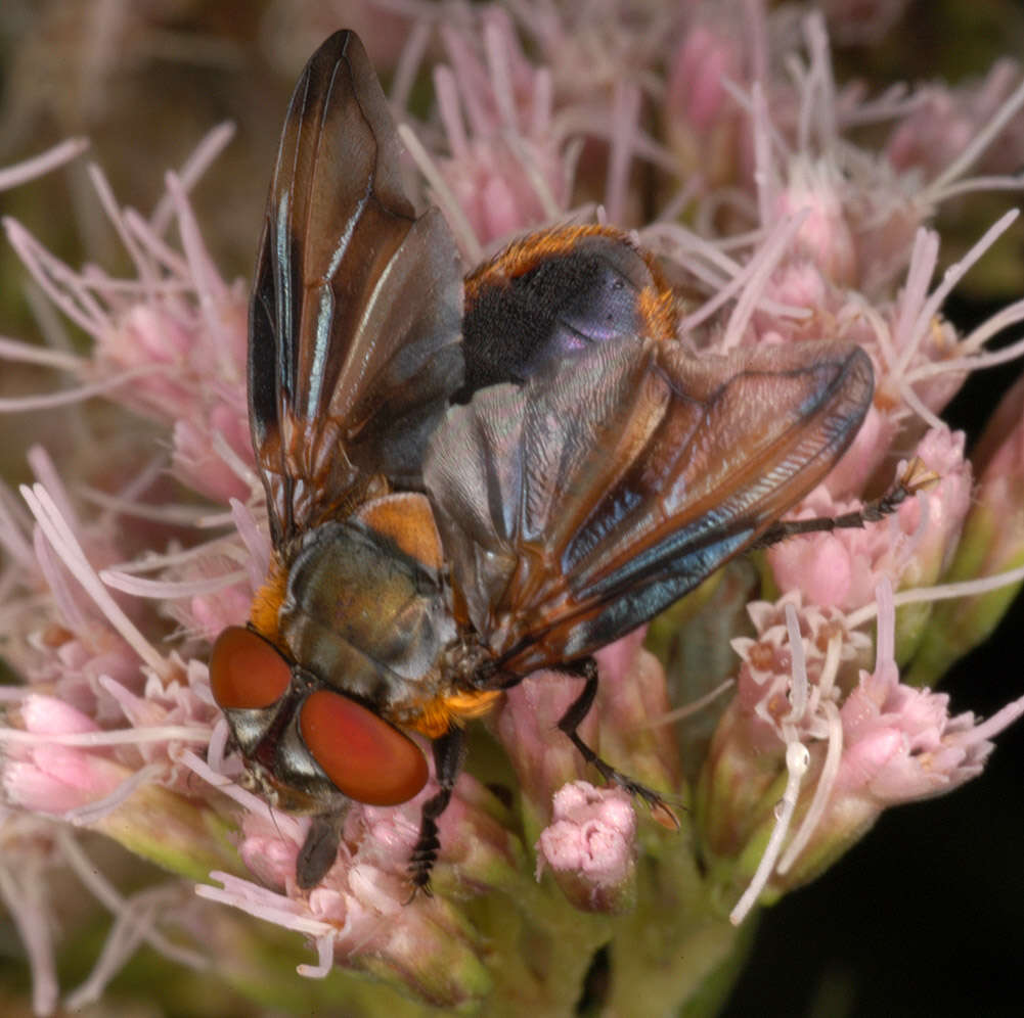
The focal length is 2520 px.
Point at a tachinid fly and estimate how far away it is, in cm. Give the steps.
Position in the image: (474, 467)
Opposite edges: (314, 885), (561, 228)
Span in pixels = sqrt((561 - 314)**2 + (885 - 228)**2) = 702 px
Physical span ~ 1.2 cm
Depth = focal length * physical span / span in pixels = 2520 * 1.2 / 702 = 4.3 cm
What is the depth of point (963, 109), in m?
0.058
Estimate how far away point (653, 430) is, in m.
0.039
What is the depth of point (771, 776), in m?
0.046
